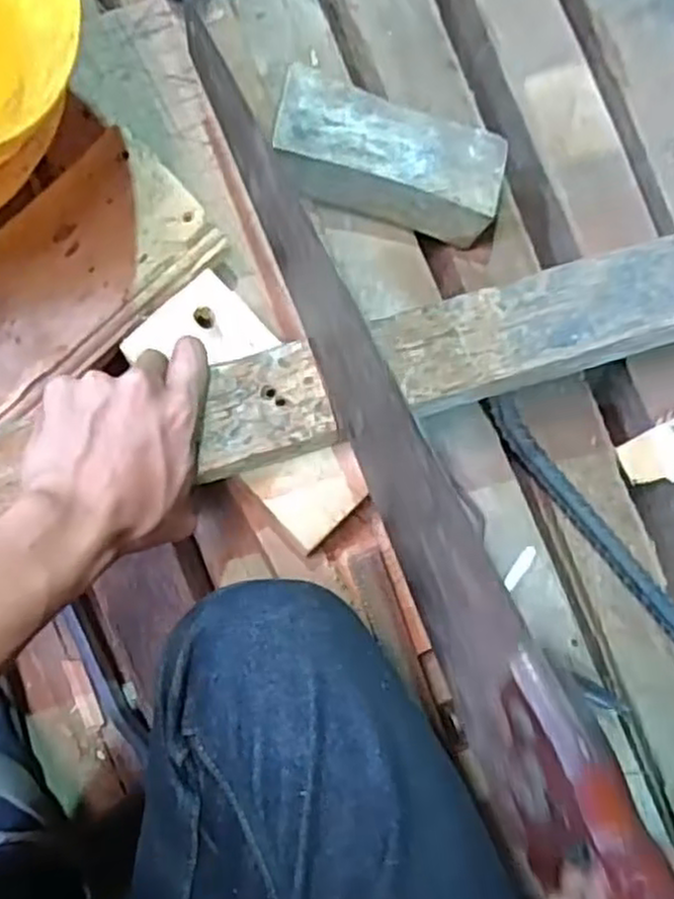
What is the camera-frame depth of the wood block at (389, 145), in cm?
53.3
